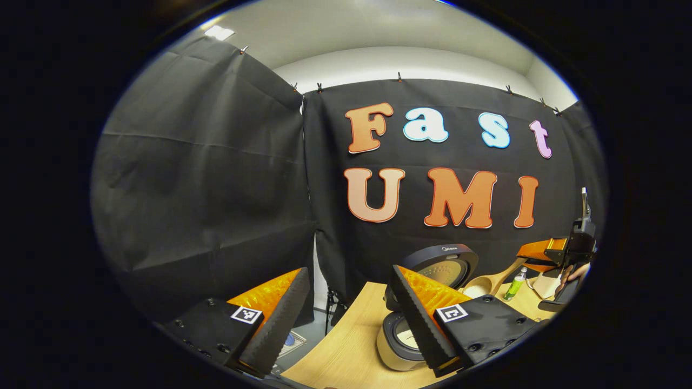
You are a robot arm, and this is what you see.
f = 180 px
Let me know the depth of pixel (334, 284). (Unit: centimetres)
~104.8 cm

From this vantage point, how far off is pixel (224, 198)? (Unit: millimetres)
~482 mm

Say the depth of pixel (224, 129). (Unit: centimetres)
~47.1 cm

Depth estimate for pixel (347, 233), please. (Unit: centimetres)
~101.4 cm

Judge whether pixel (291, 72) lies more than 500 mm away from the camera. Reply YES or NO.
YES

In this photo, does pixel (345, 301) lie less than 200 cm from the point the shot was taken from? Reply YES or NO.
YES

